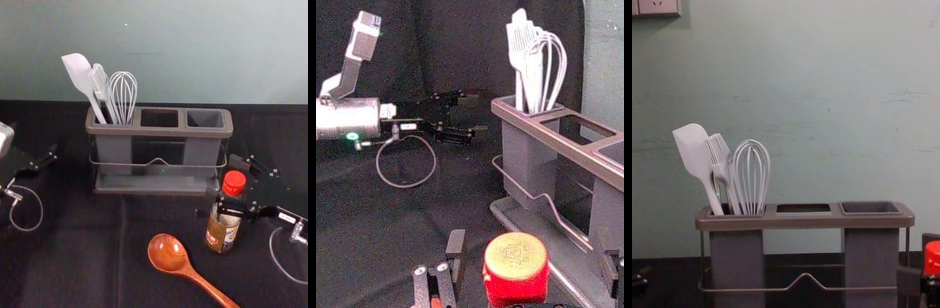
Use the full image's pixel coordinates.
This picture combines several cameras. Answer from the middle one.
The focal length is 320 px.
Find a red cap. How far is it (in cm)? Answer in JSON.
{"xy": [515, 267], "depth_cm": 13.8}
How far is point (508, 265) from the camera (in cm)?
13.9
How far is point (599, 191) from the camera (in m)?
0.255
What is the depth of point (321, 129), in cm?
39.7
